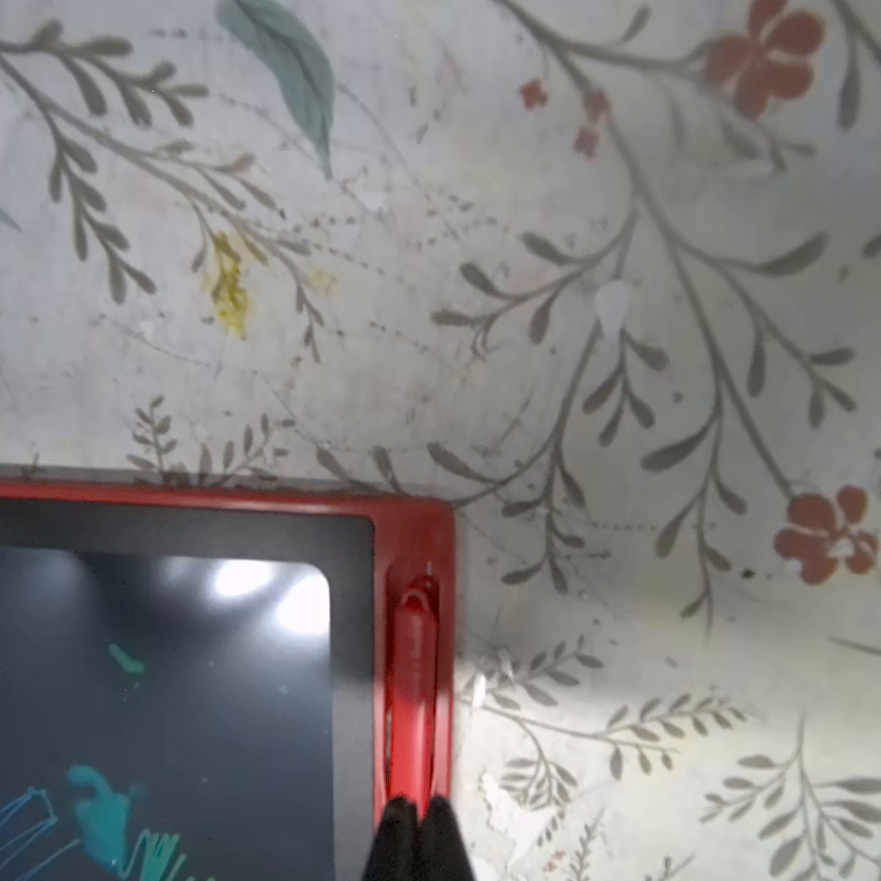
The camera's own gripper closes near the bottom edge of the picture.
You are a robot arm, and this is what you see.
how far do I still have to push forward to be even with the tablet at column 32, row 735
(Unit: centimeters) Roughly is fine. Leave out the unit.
3

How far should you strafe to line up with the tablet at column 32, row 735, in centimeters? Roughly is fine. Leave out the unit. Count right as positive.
-9

